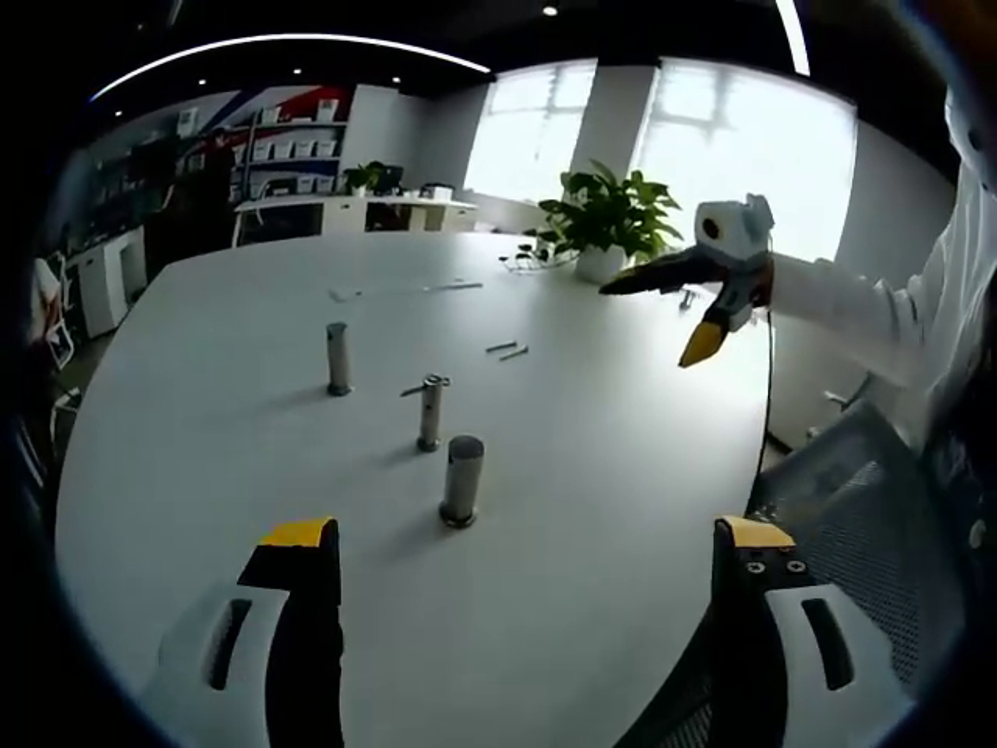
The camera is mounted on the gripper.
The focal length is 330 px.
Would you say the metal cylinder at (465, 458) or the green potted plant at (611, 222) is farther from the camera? the green potted plant
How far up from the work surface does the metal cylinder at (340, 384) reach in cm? 6.4 centimetres
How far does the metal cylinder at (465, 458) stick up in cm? 6.5 centimetres
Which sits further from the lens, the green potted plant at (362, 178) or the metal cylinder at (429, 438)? the green potted plant
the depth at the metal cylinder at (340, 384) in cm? 27.0 centimetres
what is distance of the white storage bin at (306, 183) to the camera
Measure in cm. 332.5 centimetres
